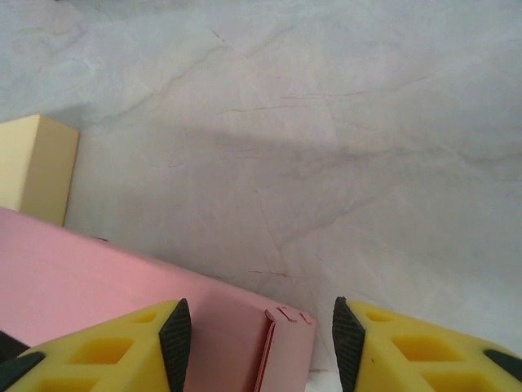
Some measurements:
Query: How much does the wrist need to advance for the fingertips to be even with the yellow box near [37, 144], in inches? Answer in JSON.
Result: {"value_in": 8.1}
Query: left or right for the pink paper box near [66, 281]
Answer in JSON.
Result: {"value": "left"}
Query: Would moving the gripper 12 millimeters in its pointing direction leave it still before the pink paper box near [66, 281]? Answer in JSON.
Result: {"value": true}
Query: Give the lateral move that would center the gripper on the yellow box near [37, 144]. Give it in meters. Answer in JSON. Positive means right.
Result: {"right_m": -0.198}
